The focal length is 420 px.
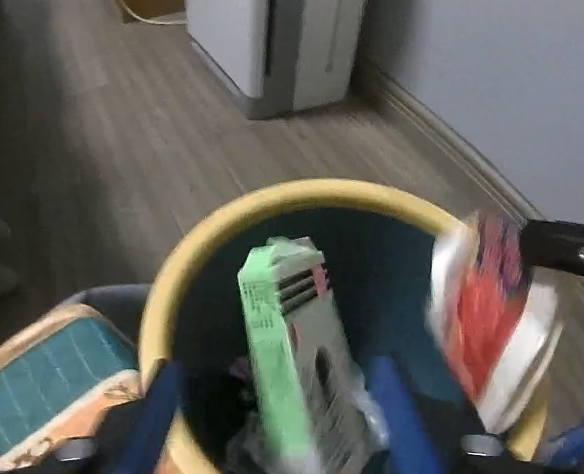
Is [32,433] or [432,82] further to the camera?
[432,82]

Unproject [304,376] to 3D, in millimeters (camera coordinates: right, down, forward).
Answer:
(5, 52, 152)

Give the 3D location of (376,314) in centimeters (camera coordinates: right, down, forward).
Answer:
(8.3, 7.5, 40.3)

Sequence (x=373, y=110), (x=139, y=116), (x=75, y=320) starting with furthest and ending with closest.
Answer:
(x=373, y=110) > (x=139, y=116) > (x=75, y=320)

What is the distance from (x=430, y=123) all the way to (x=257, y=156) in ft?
1.086

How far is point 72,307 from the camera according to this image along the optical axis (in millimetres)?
261

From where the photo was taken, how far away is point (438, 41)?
2.176 feet

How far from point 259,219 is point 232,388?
0.645 feet

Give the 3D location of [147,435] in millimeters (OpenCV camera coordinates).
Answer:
(-32, 44, 83)

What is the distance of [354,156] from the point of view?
29.81 inches

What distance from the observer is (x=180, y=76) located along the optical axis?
89.0 centimetres

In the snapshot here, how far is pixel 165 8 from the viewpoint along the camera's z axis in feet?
3.626

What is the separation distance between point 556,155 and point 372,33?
1.488 feet

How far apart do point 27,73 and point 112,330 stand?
0.978 metres

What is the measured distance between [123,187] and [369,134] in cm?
47.1

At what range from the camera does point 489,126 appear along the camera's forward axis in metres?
0.643

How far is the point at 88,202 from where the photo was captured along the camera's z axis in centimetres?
62.8

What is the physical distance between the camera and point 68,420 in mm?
211

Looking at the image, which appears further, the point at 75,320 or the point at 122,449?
the point at 75,320

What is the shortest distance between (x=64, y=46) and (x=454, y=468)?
128.0 cm

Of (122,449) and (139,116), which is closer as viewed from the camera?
(122,449)

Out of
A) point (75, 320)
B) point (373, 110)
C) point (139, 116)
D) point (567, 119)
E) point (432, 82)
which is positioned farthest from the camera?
point (373, 110)

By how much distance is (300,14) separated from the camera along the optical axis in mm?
659
